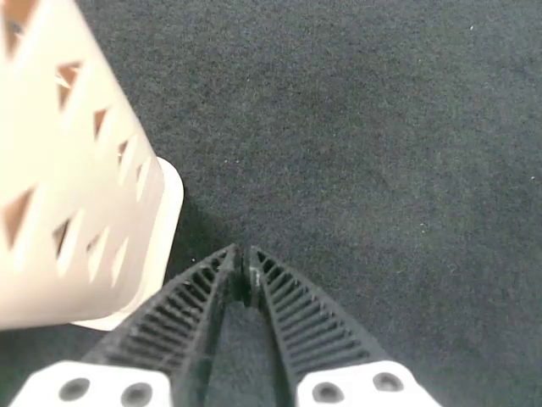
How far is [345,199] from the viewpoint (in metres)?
0.171

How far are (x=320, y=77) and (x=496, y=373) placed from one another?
15.1 centimetres

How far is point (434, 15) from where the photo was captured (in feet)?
0.668

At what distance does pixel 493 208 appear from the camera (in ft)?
0.576

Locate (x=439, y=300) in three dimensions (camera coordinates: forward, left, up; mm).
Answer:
(162, -68, -41)

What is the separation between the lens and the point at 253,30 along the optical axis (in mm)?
192

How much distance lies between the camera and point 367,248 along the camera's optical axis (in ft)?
0.542

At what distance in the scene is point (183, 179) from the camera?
0.167 meters

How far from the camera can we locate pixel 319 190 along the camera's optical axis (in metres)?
0.171

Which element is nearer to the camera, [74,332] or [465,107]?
[74,332]

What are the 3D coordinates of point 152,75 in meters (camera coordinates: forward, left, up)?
(0.180, 0.059, 0.061)

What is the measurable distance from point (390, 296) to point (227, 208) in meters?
0.079

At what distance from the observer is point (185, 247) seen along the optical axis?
0.521 ft

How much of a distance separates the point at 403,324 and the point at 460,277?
3.3cm

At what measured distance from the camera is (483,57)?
199 mm

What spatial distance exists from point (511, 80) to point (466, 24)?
0.126ft

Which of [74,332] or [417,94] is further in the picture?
[417,94]

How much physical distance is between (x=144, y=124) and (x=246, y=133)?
1.79 inches

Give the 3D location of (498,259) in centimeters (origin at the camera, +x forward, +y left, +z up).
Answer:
(16.9, -9.7, -2.4)

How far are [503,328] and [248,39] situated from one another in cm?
17.5
